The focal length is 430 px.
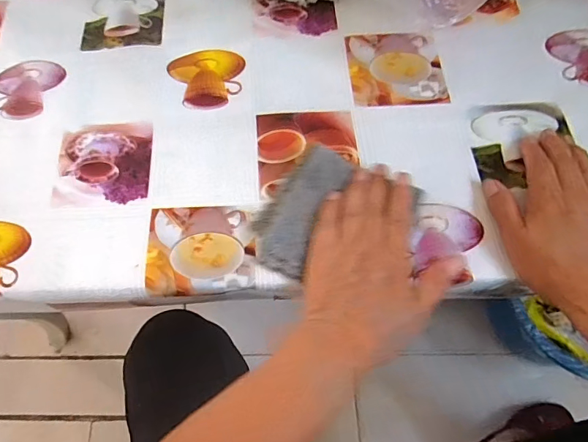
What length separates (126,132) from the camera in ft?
1.42

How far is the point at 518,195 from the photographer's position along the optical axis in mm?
420

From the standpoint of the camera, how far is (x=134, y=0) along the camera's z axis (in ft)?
1.65

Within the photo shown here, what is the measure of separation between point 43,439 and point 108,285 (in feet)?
2.00

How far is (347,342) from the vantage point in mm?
332

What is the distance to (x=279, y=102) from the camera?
45.2 centimetres

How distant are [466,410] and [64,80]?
0.87 metres

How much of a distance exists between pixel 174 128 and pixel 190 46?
11.5cm

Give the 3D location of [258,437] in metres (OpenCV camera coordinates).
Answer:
(-0.026, 0.146, 0.297)

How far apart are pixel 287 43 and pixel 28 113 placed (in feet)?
1.00

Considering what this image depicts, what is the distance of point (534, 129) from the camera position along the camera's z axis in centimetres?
45.7

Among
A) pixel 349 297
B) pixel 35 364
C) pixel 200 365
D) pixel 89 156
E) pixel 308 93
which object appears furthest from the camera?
pixel 35 364

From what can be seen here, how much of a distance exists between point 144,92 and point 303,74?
0.18m

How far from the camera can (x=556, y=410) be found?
83.8 cm

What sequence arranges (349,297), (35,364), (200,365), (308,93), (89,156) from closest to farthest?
1. (349,297)
2. (89,156)
3. (308,93)
4. (200,365)
5. (35,364)

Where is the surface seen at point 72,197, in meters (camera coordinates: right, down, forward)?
(-0.221, -0.023, 0.398)

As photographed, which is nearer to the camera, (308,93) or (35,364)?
(308,93)

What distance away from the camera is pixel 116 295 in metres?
0.37

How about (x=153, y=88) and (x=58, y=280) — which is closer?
(x=58, y=280)

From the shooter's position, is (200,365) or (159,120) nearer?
(159,120)

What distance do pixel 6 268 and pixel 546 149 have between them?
513 millimetres

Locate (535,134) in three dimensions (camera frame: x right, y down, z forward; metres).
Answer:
(0.233, -0.087, 0.452)

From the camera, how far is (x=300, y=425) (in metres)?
0.31
